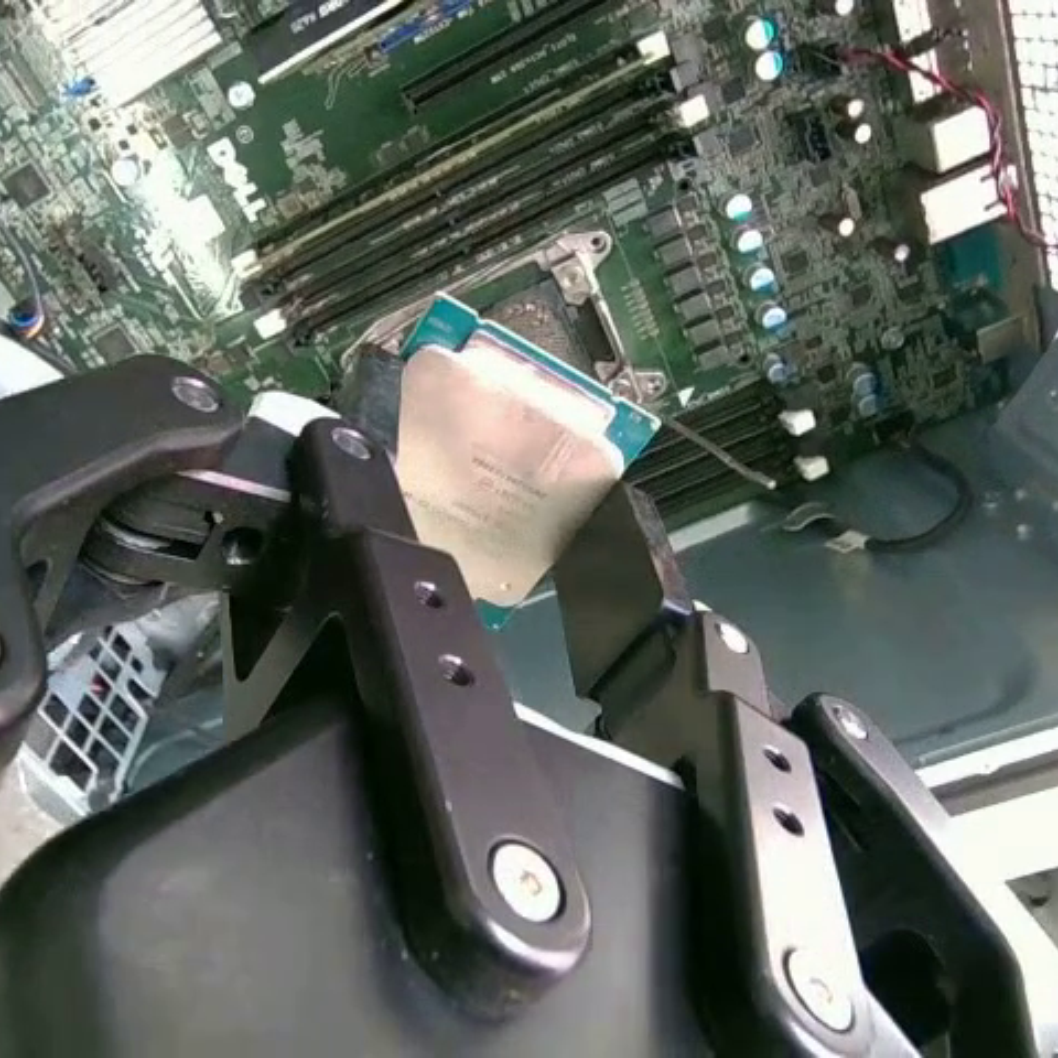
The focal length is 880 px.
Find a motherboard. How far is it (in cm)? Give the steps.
Position in the image: (245, 186)
Edge pixels: (23, 238), (995, 238)
Apparent size = 995 − 23 = 972 px
Physical size ≈ 32.0 cm
Depth = focal length × physical size / apparent size = 880 × 32.0 / 972 = 29.0 cm
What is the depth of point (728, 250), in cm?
29.2
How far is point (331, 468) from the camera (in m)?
0.103
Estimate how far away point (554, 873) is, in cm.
6.4
